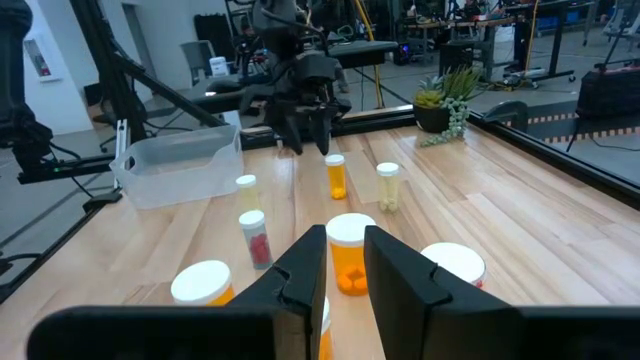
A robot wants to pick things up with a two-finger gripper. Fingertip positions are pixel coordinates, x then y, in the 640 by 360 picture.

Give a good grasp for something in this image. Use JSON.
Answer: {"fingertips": [[235, 246], [277, 235]]}

